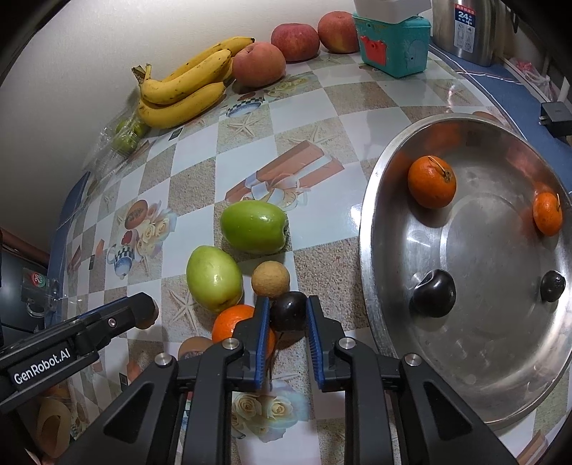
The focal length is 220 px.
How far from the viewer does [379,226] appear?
11.8 centimetres

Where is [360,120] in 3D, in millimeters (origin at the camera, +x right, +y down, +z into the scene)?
(72, -118, 174)

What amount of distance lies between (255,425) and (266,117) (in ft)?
0.954

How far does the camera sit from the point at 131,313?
4.16 inches

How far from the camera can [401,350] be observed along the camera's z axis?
0.094 m

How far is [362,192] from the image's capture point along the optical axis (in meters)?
0.154

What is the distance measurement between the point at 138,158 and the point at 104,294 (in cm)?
22.4

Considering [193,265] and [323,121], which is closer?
[193,265]

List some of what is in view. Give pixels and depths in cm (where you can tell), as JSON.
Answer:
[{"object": "dark plum", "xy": [287, 310], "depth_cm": 12.2}, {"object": "teal container", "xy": [393, 47]}, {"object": "steel kettle", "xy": [468, 28]}, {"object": "orange", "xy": [228, 323]}, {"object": "steel bowl", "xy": [371, 258], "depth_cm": 10.8}]

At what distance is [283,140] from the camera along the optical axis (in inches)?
7.62

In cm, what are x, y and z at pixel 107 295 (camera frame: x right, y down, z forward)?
(-23.5, 6.5, 21.5)

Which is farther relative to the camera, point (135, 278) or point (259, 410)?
point (135, 278)

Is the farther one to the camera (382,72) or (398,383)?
(382,72)

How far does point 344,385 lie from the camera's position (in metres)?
0.065

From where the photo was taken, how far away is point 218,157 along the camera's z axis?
8.37 inches

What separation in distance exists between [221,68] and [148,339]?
0.352m

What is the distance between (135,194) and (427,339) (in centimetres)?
35.9

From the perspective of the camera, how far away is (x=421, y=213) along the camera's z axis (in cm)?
13.6
